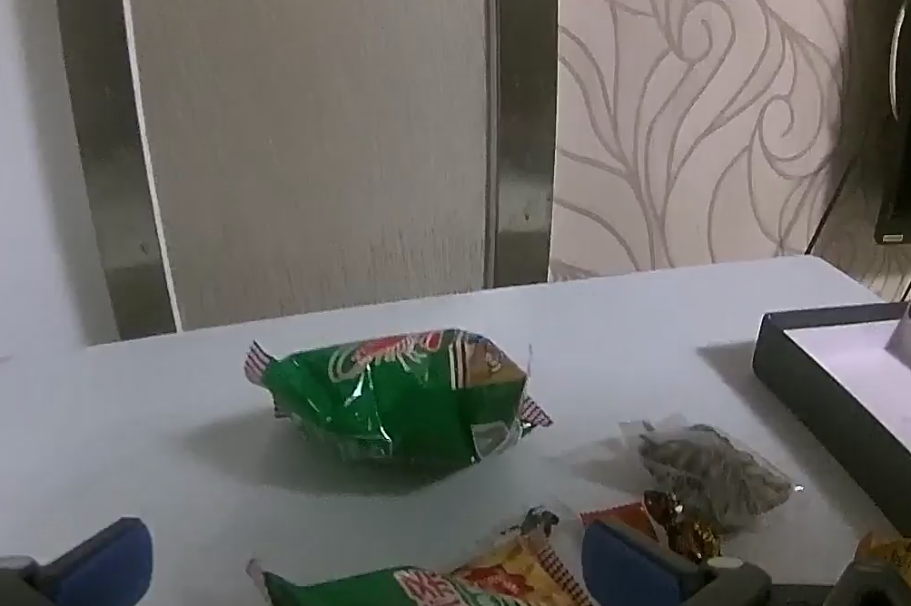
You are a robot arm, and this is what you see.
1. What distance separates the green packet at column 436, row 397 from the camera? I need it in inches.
11.2 in
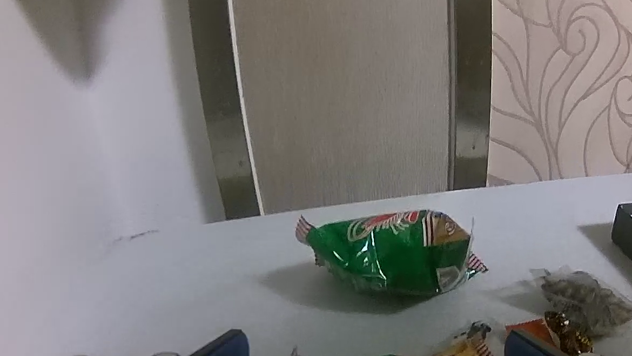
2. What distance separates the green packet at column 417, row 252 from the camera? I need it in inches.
10.6 in
